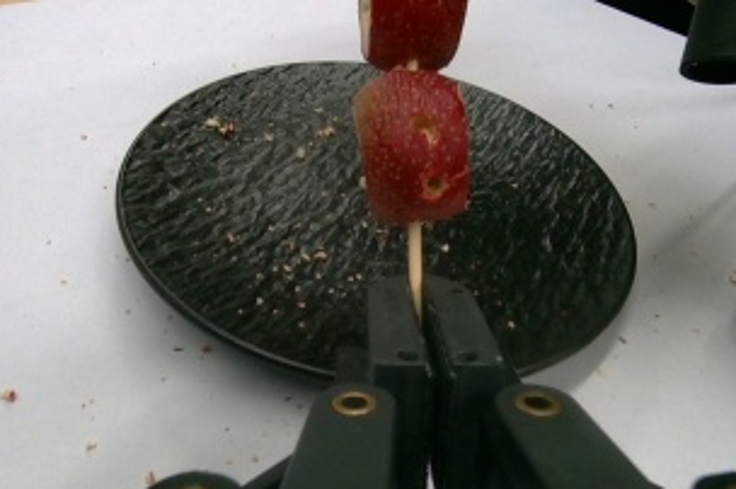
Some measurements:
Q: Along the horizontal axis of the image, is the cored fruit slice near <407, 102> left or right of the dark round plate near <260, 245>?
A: right
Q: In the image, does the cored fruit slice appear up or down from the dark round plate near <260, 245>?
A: up
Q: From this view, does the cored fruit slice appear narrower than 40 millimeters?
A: yes
